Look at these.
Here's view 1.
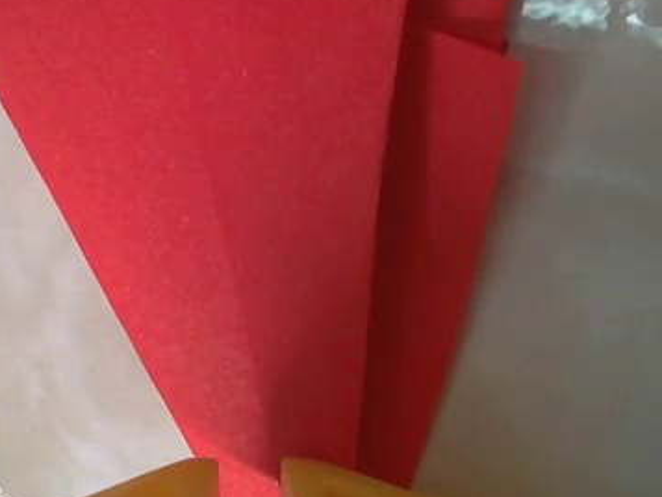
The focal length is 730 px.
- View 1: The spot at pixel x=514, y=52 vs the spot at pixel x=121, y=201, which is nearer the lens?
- the spot at pixel x=514, y=52
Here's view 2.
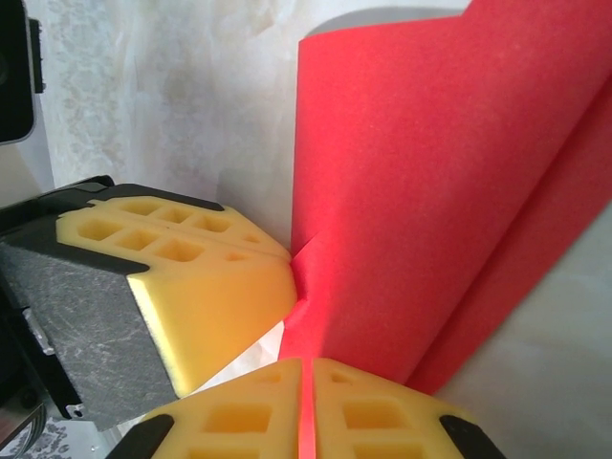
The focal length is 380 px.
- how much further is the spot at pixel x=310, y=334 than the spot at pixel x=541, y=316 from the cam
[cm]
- roughly 4 cm
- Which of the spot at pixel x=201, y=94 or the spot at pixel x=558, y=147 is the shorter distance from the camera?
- the spot at pixel x=558, y=147
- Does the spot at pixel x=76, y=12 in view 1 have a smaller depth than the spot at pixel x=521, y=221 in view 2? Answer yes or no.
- no
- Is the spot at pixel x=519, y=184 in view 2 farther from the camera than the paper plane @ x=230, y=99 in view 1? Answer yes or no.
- no
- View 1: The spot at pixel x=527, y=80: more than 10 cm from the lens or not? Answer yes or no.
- no
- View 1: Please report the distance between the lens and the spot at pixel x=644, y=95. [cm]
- roughly 7 cm
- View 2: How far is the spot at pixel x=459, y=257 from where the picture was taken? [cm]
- roughly 7 cm
